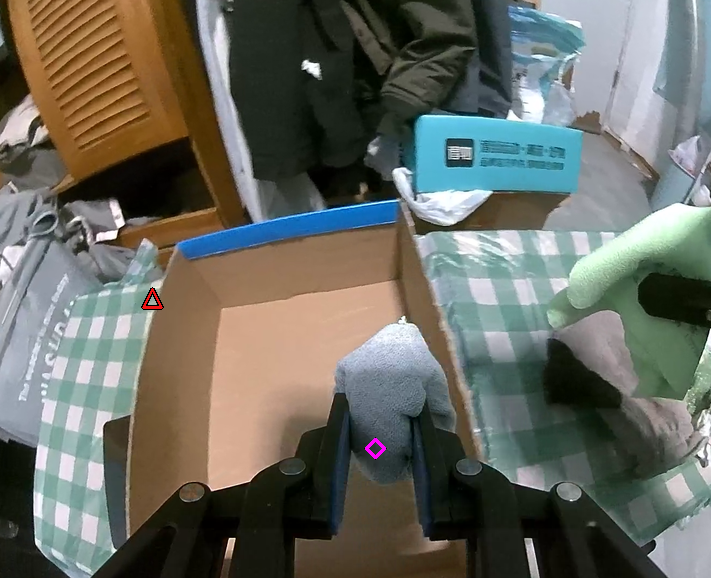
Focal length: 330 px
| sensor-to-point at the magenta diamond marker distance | 96mm |
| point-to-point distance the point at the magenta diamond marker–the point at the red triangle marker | 418mm |
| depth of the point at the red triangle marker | 396mm |
